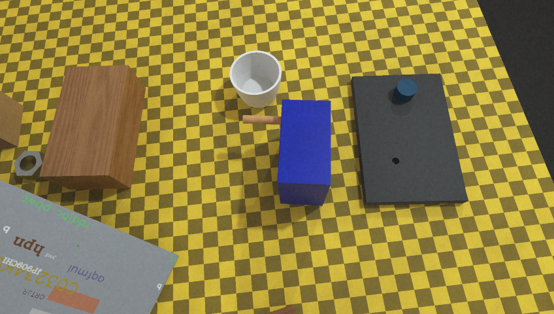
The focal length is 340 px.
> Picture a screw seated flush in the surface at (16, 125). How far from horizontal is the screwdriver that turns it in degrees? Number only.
0
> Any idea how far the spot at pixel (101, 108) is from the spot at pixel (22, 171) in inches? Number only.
4.1
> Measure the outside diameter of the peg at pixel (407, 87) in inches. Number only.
0.8
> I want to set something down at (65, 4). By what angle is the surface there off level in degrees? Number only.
0
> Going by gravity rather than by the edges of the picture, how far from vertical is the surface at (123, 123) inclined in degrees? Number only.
0
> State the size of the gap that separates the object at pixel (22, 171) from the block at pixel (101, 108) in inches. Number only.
0.9
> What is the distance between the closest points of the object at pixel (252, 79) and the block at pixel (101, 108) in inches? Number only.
3.9
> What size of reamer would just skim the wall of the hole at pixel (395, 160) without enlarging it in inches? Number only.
0.3
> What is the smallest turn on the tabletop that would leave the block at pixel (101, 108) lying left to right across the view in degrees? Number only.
90
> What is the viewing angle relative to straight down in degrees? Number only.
21
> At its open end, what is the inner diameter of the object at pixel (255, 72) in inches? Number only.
1.8
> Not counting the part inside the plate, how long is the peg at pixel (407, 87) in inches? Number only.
0.5
